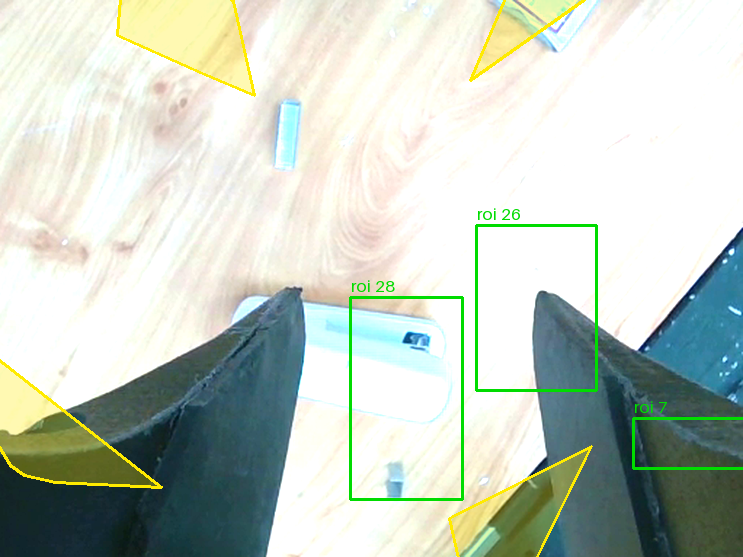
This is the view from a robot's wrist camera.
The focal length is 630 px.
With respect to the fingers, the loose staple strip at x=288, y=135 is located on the left.
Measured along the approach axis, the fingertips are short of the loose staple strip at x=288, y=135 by 126 mm.
